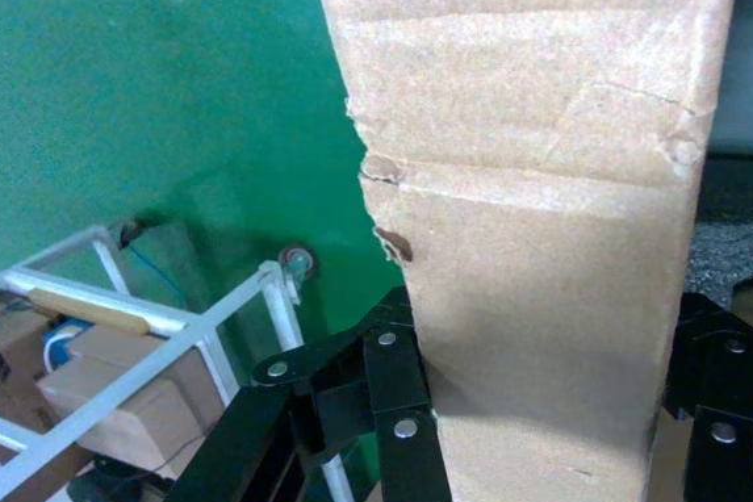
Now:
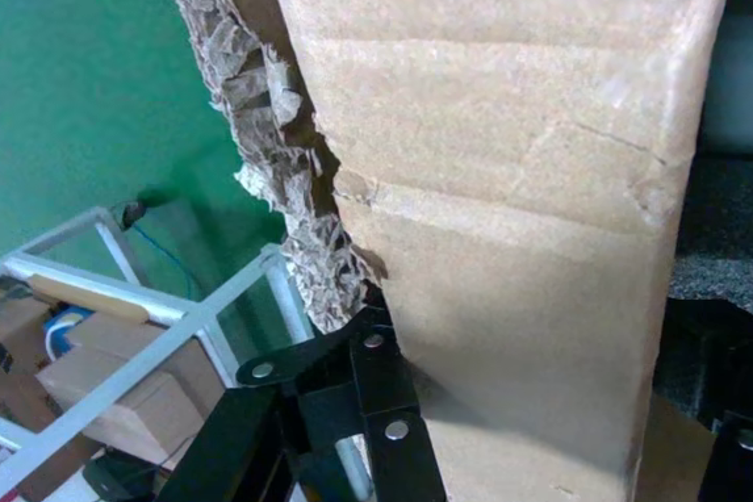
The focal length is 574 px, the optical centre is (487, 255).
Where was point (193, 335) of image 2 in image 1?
[193, 345]
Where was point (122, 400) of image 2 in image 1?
[125, 405]
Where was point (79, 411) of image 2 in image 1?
[82, 415]
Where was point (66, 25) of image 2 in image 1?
[77, 52]
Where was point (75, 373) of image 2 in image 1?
[75, 381]
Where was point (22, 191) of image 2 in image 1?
[16, 211]
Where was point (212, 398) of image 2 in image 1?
[209, 406]
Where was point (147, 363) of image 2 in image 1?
[149, 370]
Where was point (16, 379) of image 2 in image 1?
[10, 391]
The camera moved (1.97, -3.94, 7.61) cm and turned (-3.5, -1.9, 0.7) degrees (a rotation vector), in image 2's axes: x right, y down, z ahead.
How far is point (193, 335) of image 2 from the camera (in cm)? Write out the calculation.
Same point in image 1: (193, 345)
Lens distortion: small
With the camera's turn undone = (193, 345) rotated by (3.5, 1.9, -0.7) degrees = (220, 312)
Shift in x = 220 − 193 = 27 px
Pixels from centre = 220 − 487 = -267 px
Depth = (focal length × move right − pixels from centre × move ahead) ÷ shift = (574 × 1.97 − (-267) × 7.61) ÷ 27 = (1130.78 − (-2031.87)) ÷ 27 = 3162.65 ÷ 27 = 117.1 cm
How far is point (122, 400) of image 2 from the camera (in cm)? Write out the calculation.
Same point in image 1: (125, 405)
Lens distortion: small
With the camera's turn undone = (125, 405) rotated by (3.5, 1.9, -0.7) degrees = (157, 370)
Shift in x = 157 − 122 = 35 px
Pixels from centre = 157 − 487 = -330 px
Depth = (focal length × move right − pixels from centre × move ahead) ÷ shift = (574 × 1.97 − (-330) × 7.61) ÷ 35 = (1130.78 − (-2511.3)) ÷ 35 = 3642.08 ÷ 35 = 104.1 cm
